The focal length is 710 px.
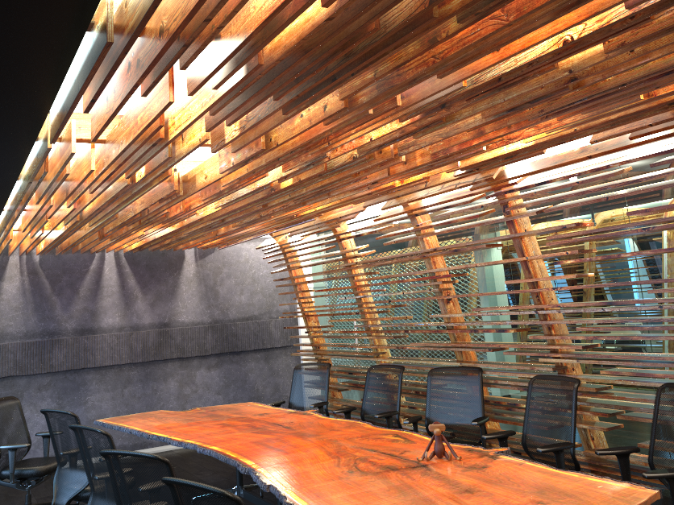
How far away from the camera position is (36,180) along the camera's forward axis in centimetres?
504

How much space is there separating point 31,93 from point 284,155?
1811mm

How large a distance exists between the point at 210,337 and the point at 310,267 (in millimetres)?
2063

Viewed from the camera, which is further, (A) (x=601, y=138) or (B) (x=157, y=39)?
(A) (x=601, y=138)

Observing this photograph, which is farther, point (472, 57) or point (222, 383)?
point (222, 383)

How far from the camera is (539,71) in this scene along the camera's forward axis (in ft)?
10.9

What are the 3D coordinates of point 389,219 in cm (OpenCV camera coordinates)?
(57, -36, 765)

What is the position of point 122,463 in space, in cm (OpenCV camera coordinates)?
(-119, 115, 411)

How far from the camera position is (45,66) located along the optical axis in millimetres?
3027

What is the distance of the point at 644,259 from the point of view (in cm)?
643

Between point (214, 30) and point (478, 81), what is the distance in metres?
1.48

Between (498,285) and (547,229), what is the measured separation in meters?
2.50

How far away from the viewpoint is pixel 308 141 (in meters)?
4.34

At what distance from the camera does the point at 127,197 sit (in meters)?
5.90

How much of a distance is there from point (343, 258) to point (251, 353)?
3722 mm

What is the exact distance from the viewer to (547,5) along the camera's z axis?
248 centimetres

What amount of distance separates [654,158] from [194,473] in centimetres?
648

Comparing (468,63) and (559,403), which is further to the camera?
(559,403)

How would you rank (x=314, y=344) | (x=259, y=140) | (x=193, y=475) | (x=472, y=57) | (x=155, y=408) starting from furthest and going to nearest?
(x=155, y=408) → (x=314, y=344) → (x=193, y=475) → (x=259, y=140) → (x=472, y=57)

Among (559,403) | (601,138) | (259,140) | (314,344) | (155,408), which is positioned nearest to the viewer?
(259,140)

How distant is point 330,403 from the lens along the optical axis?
10470mm

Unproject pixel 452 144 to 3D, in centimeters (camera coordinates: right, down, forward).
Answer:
(80, -74, 483)

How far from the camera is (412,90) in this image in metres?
3.67
